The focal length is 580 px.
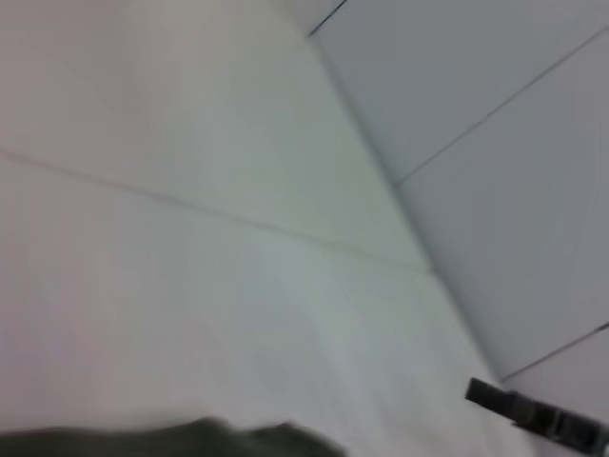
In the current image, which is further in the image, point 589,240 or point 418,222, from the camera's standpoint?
point 418,222

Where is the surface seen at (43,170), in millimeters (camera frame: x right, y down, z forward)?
(-178, -43, 408)

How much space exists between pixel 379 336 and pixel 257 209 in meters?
0.203

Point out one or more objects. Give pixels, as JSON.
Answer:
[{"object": "shirt", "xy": [191, 443]}]

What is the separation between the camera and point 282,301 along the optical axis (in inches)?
21.60

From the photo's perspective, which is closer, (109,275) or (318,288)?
(109,275)

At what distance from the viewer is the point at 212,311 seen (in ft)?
1.511

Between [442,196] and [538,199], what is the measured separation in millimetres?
156

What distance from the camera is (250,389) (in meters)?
0.441

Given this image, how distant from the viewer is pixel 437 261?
994 millimetres

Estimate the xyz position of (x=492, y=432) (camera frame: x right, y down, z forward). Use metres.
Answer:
(0.251, 0.259, 0.755)

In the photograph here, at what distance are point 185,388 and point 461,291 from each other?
0.668 meters

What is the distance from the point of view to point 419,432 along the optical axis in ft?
1.986

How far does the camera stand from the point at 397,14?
108.7 cm

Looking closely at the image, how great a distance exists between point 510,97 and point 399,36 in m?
0.249

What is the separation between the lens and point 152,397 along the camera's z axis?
1.200 ft

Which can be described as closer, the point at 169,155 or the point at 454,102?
the point at 169,155

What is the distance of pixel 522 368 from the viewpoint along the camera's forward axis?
89.3 cm
